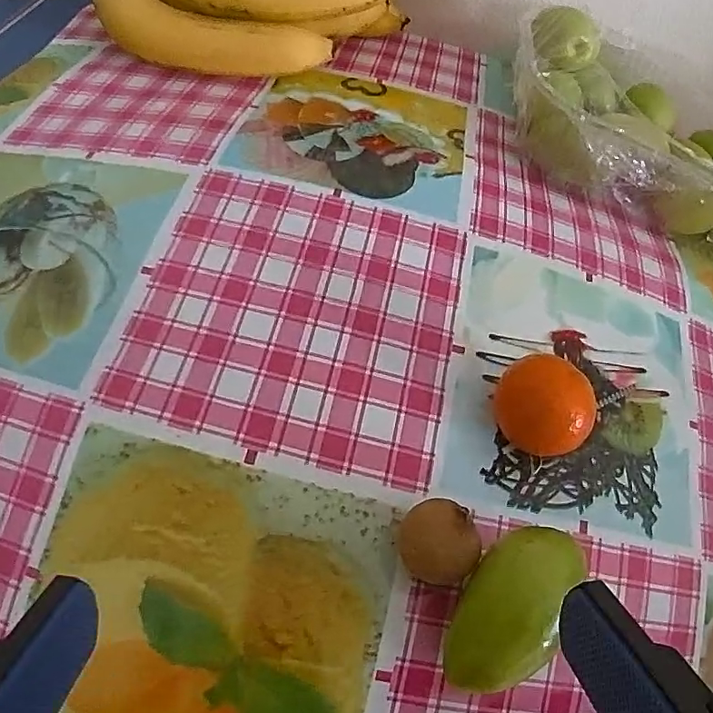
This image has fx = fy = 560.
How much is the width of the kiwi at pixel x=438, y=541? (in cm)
2.6 cm.
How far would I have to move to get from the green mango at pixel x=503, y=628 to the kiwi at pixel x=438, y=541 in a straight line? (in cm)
3.2 cm.
